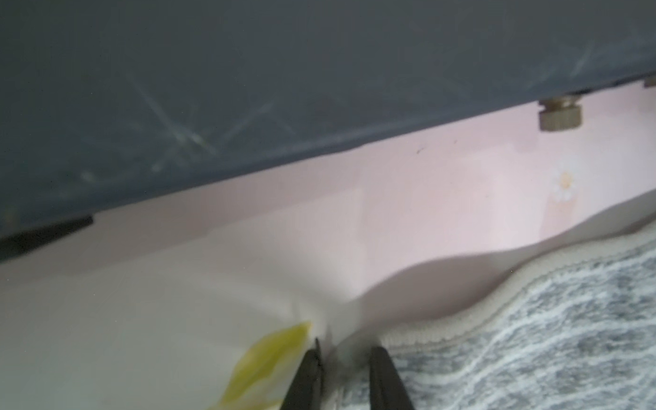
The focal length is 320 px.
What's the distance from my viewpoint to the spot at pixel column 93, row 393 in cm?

8.3 cm

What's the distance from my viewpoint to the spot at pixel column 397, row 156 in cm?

9.4 cm

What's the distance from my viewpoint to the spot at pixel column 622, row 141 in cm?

11.5 cm

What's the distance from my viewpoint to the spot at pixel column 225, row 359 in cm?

9.1 cm

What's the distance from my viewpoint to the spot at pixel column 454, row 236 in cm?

10.3 cm

